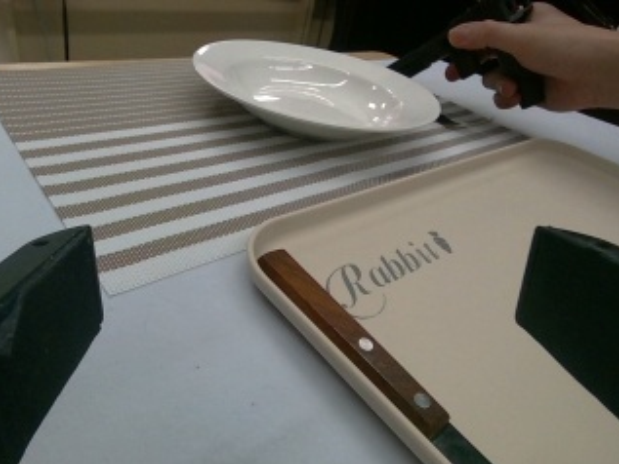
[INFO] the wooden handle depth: 6.6 in
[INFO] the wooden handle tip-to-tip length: 3.8 in
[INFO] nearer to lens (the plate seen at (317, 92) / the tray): the tray
